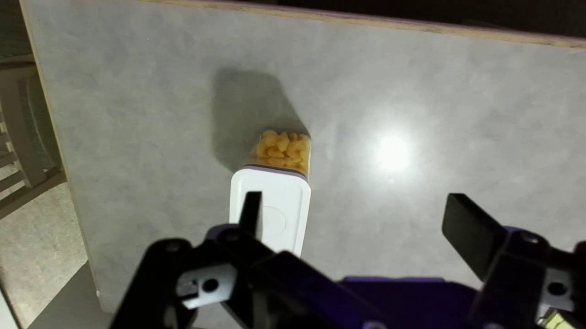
Query: Depth estimate for the lid at (291, 196), please. In meters, please.
Result: About 0.437 m.
Query: Find the distance between the spot at pixel (294, 22) and the camera. In meters, please.
Result: Approximately 0.488 m.
Query: Relative to the spot at pixel (430, 110), how far back does the spot at pixel (458, 19) sit, in meters?
Result: About 0.654 m further away.
